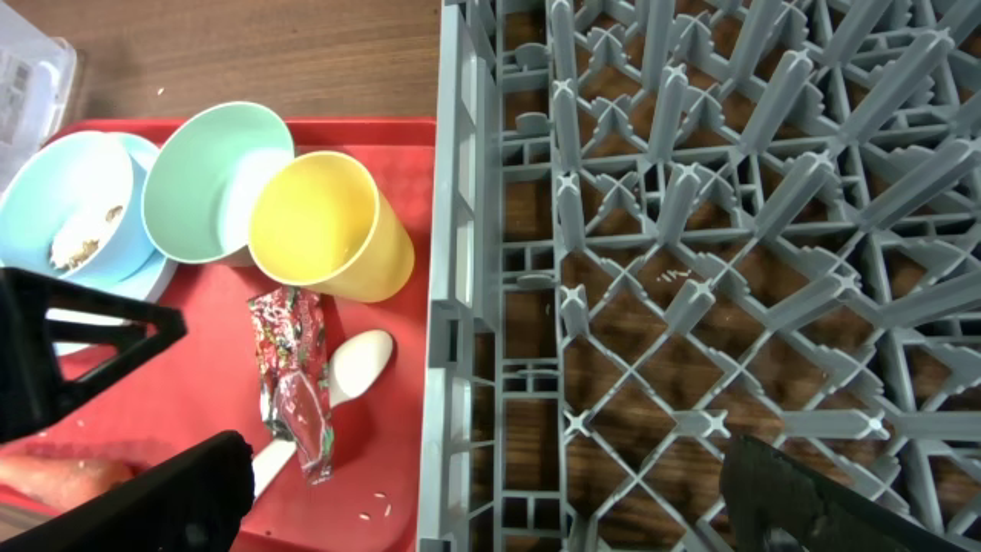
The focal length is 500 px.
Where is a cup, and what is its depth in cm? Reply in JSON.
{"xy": [328, 236], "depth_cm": 31.6}
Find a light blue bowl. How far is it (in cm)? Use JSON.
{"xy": [83, 174], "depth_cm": 39.6}
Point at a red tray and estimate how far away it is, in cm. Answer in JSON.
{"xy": [186, 397], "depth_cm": 34.7}
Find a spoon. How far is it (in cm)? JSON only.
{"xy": [362, 354], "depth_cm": 31.5}
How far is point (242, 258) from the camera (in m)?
0.337
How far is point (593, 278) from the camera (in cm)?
30.1
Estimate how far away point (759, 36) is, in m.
0.273
